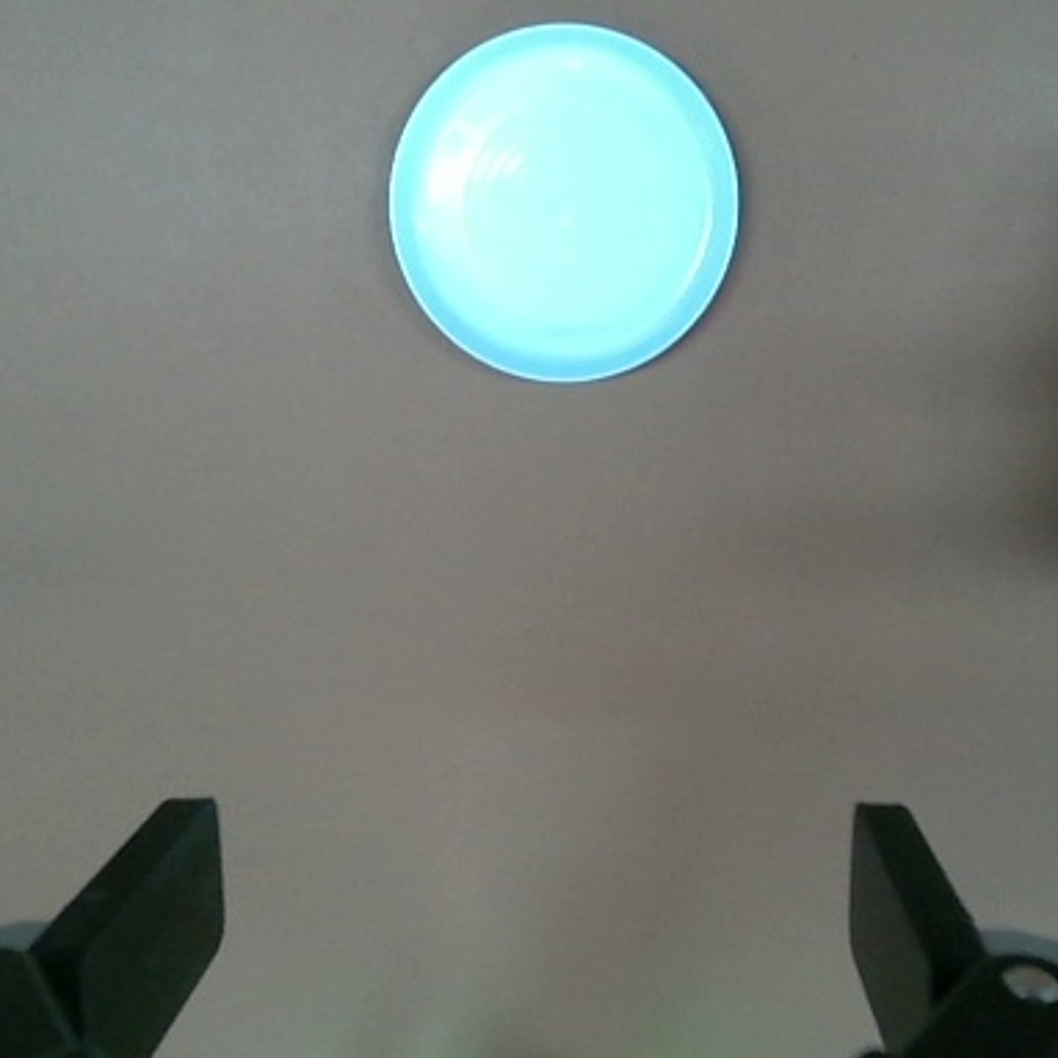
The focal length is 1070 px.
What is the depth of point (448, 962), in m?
0.69
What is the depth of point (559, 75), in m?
0.56
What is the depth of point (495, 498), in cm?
62.2
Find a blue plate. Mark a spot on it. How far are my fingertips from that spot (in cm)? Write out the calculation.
Where the fingertips would meet: at (535, 864), depth ≈ 16.4 cm
Blue plate: at (567, 200), depth ≈ 57.8 cm
Ahead = object depth − fingertip depth = 57.8 − 16.4 = 41.4 cm
Right of the fingertips ≈ -0.9 cm
Down from the fingertips ≈ -20.2 cm
Straight-line distance = √(ahead² + right² + down²) = √(41.4² + (-0.9)² + (-20.2)²) = 46.1 cm
